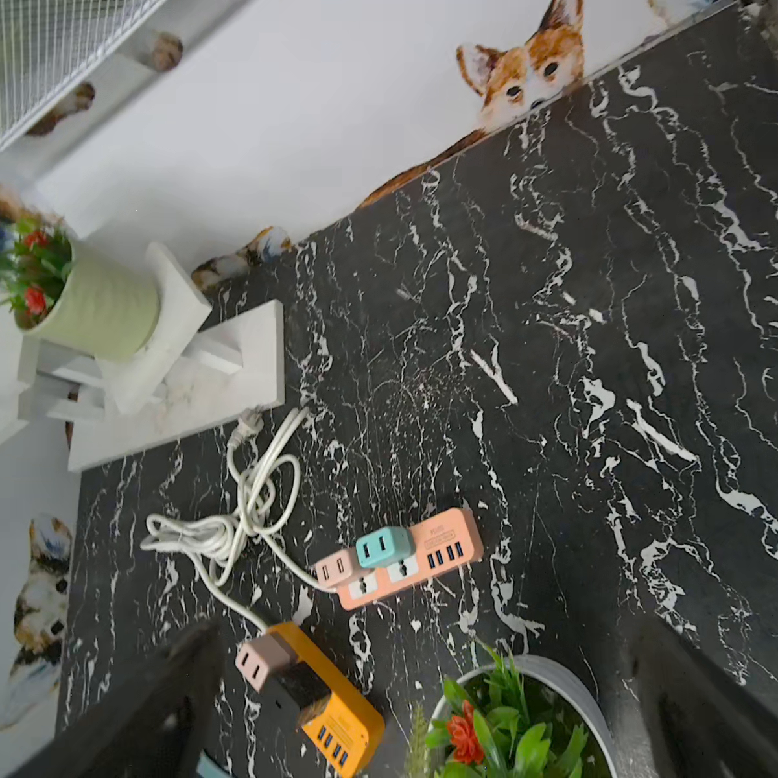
Query: Seen from the wrist camera, if the teal plug were carried over to a box held by the gripper, which way would the teal plug move, right or left?
Result: right
Query: If the gripper's shell got scuffed by the teal plug, which side, left or right in the camera's view, would the scuff least likely be on?
Result: right
